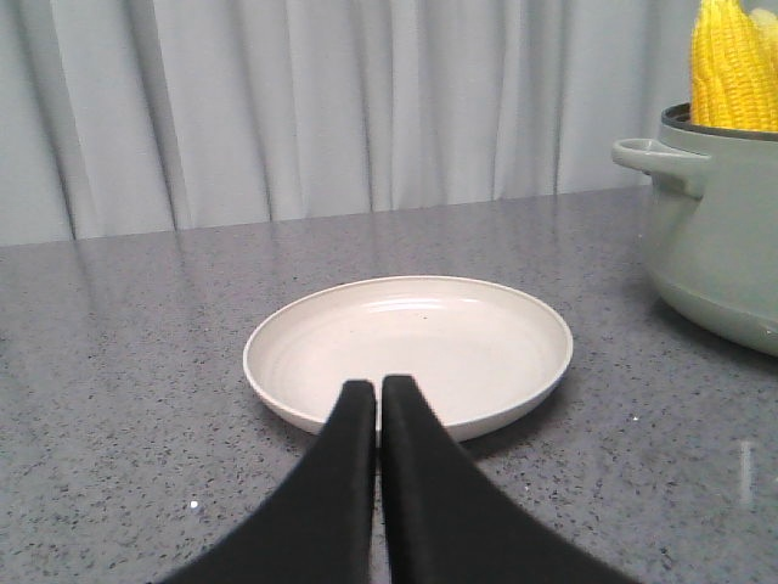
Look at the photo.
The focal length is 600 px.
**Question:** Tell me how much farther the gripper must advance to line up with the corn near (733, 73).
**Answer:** 291 millimeters

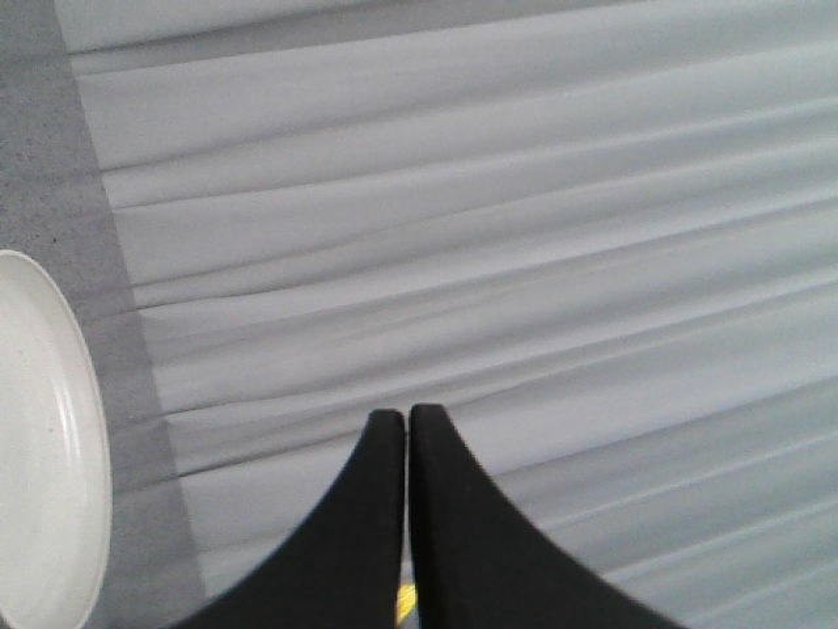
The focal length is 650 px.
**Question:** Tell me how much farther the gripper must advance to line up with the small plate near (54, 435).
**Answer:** 246 millimeters

